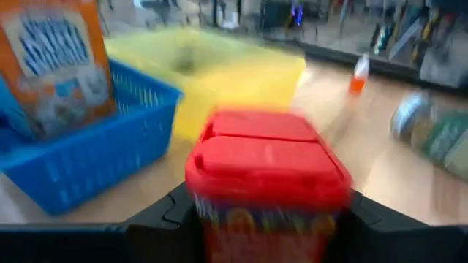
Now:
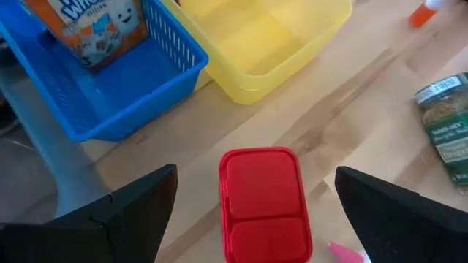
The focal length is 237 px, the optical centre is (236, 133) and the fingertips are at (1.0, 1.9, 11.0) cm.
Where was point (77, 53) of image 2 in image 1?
[30, 115]
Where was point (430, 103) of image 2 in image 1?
[409, 126]
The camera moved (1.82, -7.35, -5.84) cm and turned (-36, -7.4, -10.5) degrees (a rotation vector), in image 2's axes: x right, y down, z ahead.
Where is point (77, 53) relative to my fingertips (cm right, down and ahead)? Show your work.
In image 1: (30, 115)
Lens distortion: small
Without the rotation = (30, 115) rotated by (36, 7.4, 10.5) degrees = (43, -104)
Parallax in y = -104 - 53 = -157 px
Pixels from centre = -104 - 133 = -237 px
Depth = (focal length * move down - pixels from centre * move ahead) / parallax = (237 * (-7.35) - (-237) * (-5.84)) / (-157) = (-1741.95 - 1384.08) / (-157) = -3126.03 / (-157) = 19.9 cm
Right of the camera ~ -13.5 cm
Down from the camera ~ -6.8 cm
From the fingertips = (right, down, depth) - fingertips = (-13.5, -6.8, 19.9) - (1.0, 1.9, 11.0) = (-14.5, -8.7, 8.9) cm
Would closing now pinch that exact spot? no
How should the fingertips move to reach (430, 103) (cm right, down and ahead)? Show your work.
In image 1: (409, 126)
Lens distortion: small
Without the rotation = (409, 126) rotated by (36, 7.4, 10.5) degrees = (523, -9)
Parallax in y = -9 - 103 = -112 px
Pixels from centre = -9 - 133 = -142 px
Depth = (focal length * move down - pixels from centre * move ahead) / parallax = (237 * (-7.35) - (-142) * (-5.84)) / (-112) = (-1741.95 - 829.28) / (-112) = -2571.23 / (-112) = 23.0 cm
Right of the camera ~ 19.1 cm
Down from the camera ~ -3.0 cm
From the fingertips = (right, down, depth) - fingertips = (19.1, -3.0, 23.0) - (1.0, 1.9, 11.0) = (18.1, -4.9, 12.0) cm
Would closing now pinch that exact spot? no
